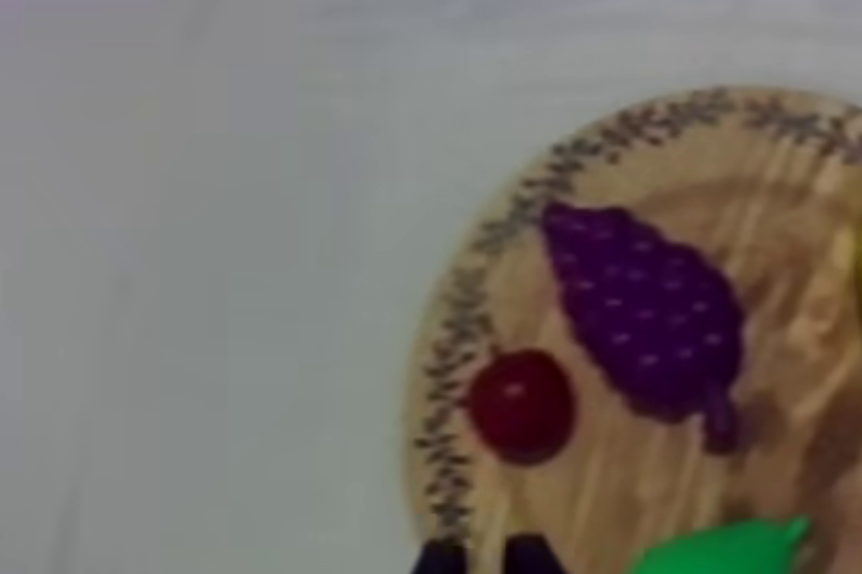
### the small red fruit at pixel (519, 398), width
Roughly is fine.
about 5 cm

